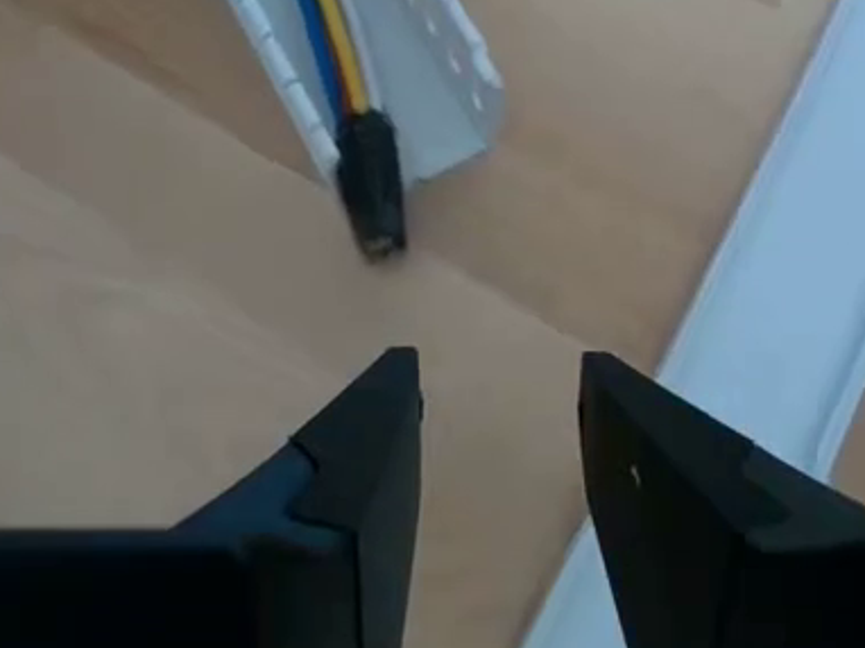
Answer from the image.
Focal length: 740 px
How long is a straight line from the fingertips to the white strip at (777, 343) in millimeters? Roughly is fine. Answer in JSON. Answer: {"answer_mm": 136}
